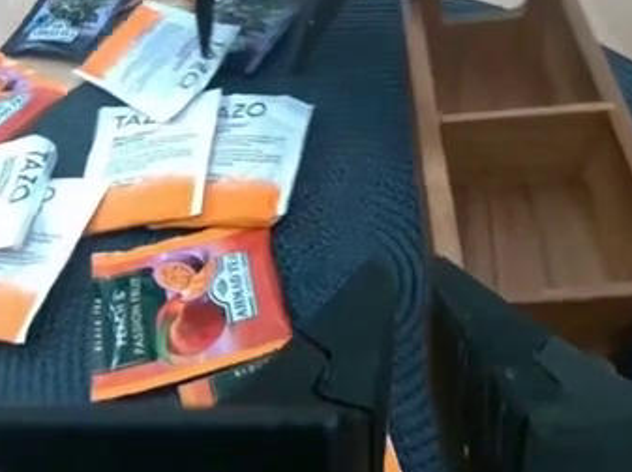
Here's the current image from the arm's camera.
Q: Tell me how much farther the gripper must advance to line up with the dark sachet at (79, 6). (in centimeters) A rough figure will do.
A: 31 cm
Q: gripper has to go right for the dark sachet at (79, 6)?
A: nope
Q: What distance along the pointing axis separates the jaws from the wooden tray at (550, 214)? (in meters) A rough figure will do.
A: 0.14 m
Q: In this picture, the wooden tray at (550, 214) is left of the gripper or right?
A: right
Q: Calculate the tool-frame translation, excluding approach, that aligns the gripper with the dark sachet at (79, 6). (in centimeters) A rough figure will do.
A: 19 cm to the left, 3 cm up
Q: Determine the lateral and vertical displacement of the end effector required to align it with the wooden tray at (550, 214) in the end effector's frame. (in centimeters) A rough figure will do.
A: 7 cm to the right, 4 cm down
